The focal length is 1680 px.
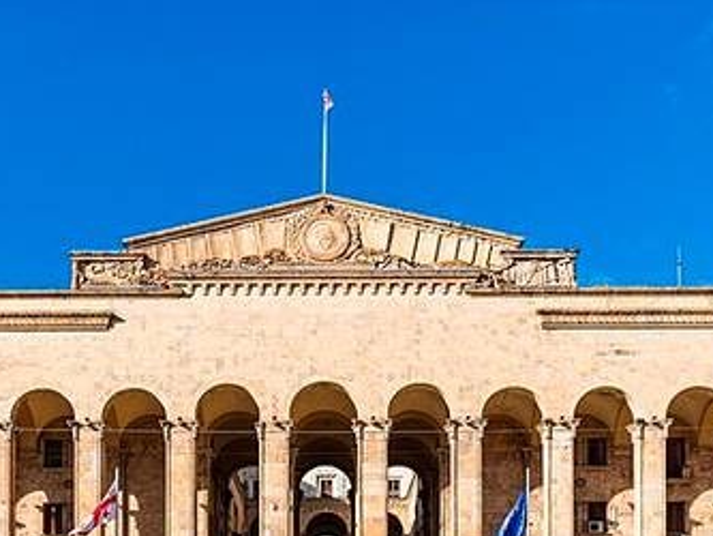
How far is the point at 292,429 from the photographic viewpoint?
5065 centimetres

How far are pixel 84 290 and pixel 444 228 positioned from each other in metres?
11.2

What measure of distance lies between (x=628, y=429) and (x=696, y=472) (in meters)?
3.80

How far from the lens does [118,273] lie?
168 feet

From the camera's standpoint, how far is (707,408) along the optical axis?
174ft

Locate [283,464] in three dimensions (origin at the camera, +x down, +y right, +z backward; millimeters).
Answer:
(5863, -2182, -50481)

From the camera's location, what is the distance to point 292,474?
51812 millimetres

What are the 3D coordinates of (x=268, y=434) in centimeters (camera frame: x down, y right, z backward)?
(496, -263, -5042)

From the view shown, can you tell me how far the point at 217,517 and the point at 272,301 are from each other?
11310 millimetres

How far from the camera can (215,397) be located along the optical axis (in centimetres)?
5269

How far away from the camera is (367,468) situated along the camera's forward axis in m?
50.6

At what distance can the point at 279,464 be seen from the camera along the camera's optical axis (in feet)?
166

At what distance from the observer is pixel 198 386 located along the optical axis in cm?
5033

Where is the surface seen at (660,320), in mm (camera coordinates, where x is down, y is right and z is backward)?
(1555, 9027, -50255)

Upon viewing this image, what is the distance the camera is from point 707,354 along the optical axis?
5035 centimetres

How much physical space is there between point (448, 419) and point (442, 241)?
18.5 ft

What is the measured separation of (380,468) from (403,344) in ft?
12.4

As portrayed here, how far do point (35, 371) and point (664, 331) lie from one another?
62.0 feet
